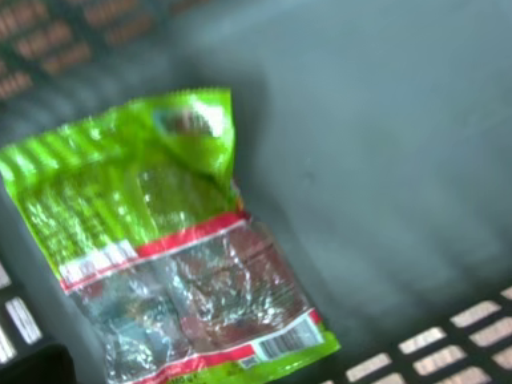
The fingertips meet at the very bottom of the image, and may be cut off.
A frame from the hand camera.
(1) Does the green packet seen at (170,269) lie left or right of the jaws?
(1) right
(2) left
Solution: (2) left
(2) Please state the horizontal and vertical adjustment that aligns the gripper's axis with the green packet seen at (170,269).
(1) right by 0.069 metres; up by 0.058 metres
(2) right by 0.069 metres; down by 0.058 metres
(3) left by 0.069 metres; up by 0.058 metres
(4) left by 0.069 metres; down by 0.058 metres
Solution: (4) left by 0.069 metres; down by 0.058 metres
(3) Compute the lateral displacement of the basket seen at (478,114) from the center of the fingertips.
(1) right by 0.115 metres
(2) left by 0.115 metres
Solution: (1) right by 0.115 metres
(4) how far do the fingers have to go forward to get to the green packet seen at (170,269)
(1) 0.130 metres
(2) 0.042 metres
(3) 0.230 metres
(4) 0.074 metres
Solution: (1) 0.130 metres
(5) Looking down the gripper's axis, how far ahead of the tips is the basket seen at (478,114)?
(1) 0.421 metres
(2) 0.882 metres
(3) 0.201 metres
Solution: (3) 0.201 metres
